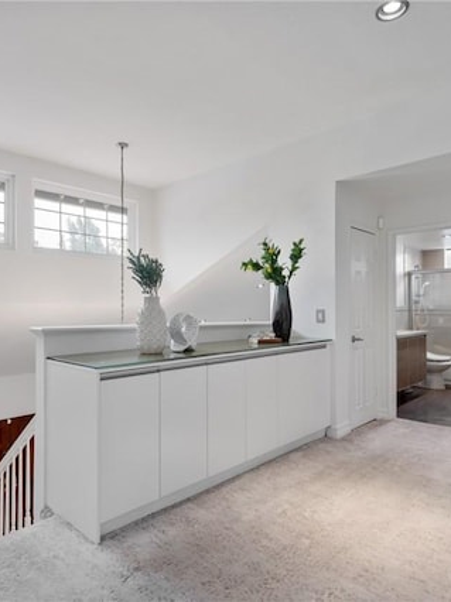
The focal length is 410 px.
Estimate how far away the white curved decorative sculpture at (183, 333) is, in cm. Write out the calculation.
Opposite edges: (183, 312), (183, 352)
True span ≈ 26.5 cm
Span in the image = 352 - 312 = 40 px
Depth = focal length * true span / span in the image = 410 * 26.5 / 40 = 271.6 cm
